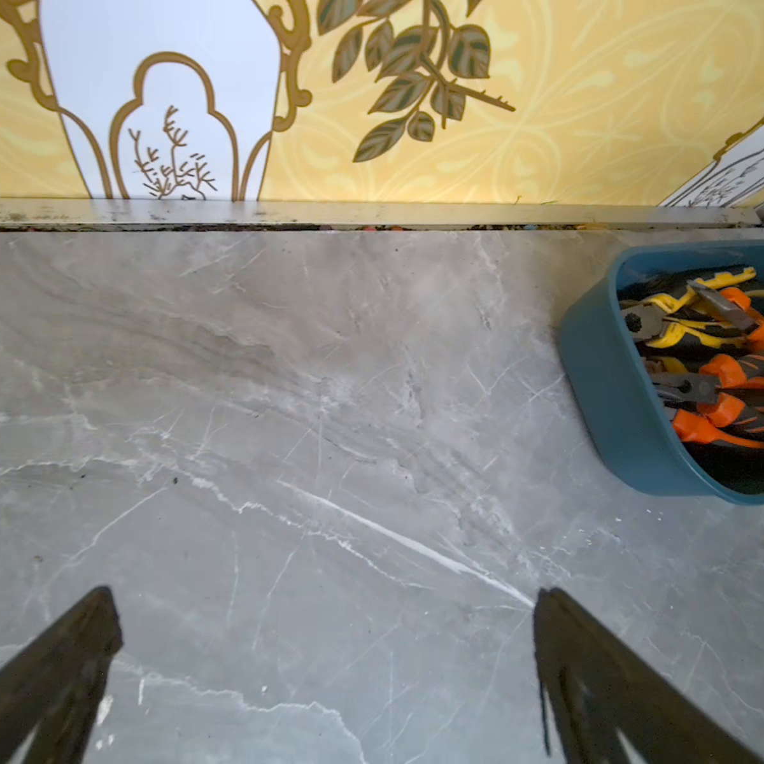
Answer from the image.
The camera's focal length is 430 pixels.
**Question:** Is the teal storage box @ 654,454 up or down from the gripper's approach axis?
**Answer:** Down.

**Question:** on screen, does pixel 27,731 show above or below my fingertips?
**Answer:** Below.

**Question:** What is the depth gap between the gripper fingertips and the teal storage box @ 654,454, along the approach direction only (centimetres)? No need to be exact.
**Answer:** 15 centimetres.

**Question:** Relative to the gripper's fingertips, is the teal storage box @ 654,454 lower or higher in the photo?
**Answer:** Higher.

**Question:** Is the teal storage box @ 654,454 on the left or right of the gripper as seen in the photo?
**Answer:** Right.

